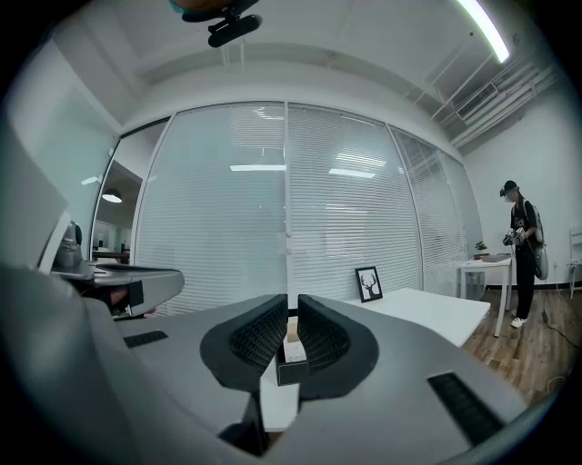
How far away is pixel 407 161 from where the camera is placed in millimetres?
1030

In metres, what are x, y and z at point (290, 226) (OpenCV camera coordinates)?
(-0.014, -0.022, 0.791)

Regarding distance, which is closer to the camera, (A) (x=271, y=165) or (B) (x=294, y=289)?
(B) (x=294, y=289)

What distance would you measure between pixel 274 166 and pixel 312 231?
498 mm

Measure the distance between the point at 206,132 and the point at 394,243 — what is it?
170.9cm

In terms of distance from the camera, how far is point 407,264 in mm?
836

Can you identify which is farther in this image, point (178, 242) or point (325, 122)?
point (325, 122)

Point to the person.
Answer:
[520, 251]

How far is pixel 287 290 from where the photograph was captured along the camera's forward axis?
71.8 cm

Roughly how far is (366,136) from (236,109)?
121.7 centimetres

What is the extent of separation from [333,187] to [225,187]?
2.333ft

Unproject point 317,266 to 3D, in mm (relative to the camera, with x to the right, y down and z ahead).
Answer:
(145, 211, 772)

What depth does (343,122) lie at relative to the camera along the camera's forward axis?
102.8cm

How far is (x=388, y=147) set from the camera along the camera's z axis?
3.382ft

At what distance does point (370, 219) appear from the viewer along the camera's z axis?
864 millimetres

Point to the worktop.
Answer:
(427, 312)

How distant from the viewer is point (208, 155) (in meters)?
0.84

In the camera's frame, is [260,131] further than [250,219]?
Yes

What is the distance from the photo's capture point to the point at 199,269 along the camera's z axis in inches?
27.57

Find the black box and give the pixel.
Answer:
[291, 364]
